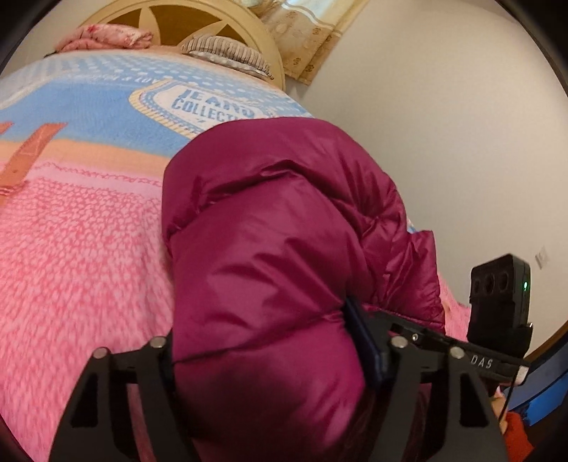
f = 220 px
I'm trying to tell which is farther from the camera, the point at column 129, row 145 or the point at column 281, row 248. Answer in a sentence.
I think the point at column 129, row 145.

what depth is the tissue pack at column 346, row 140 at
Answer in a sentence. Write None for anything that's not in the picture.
None

38 mm: is the magenta puffer jacket at column 284, row 248 farther than that from the camera? True or false? Write None for anything that's not in the picture.
true

